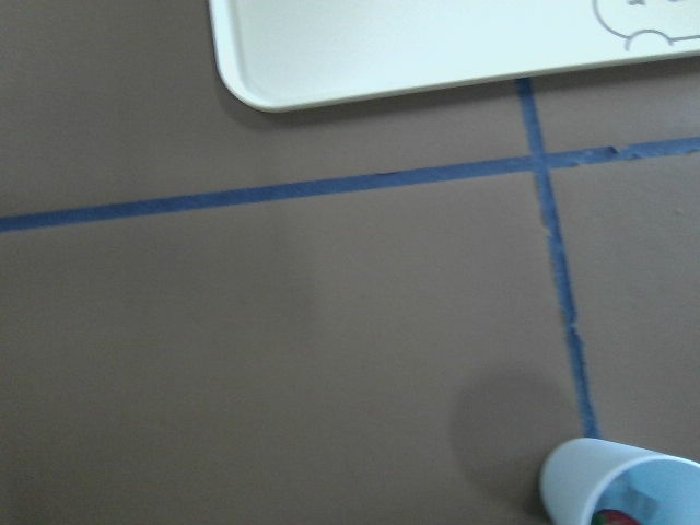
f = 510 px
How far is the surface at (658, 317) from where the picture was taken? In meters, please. Roughly 0.312 m
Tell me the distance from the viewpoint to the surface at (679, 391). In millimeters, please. Roughly 307 mm
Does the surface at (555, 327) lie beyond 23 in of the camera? No
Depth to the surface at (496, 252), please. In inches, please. Roughly 12.6 in
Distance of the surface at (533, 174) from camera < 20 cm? No
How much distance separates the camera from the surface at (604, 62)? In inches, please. Roughly 12.6 in
